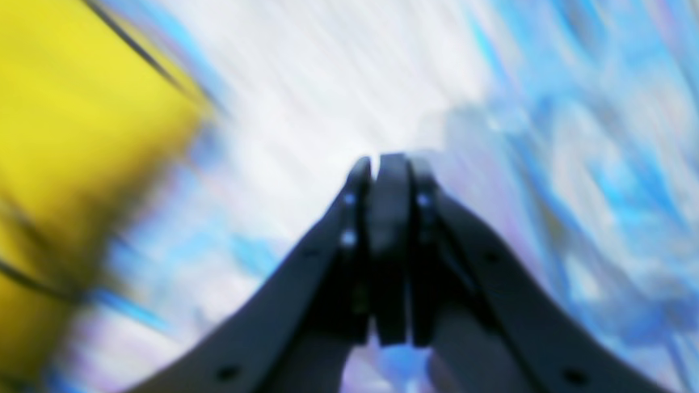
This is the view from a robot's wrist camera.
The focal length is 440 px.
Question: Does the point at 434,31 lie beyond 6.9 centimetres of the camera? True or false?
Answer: true

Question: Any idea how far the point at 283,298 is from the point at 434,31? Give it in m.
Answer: 0.125

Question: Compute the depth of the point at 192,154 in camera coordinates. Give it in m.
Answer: 0.159

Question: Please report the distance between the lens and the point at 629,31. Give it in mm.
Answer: 164

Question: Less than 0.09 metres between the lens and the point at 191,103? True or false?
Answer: false

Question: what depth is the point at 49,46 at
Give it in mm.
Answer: 159

